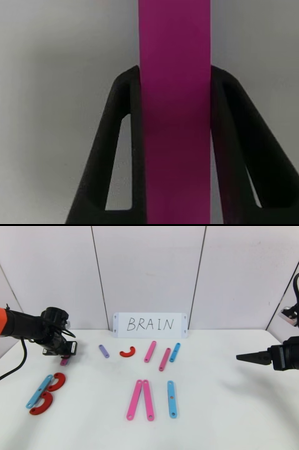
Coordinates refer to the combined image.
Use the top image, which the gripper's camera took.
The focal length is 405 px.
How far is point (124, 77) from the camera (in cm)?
11.5
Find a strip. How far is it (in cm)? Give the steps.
Pixel: (172, 2)
Edge pixels: (141, 78), (210, 78)
Apparent size = 210 − 141 = 69 px
Real size ≈ 1.9 cm
Distance = focal length × real size / apparent size = 405 × 1.9 / 69 = 11.2 cm
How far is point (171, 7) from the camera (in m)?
0.10
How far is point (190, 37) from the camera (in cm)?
10.6
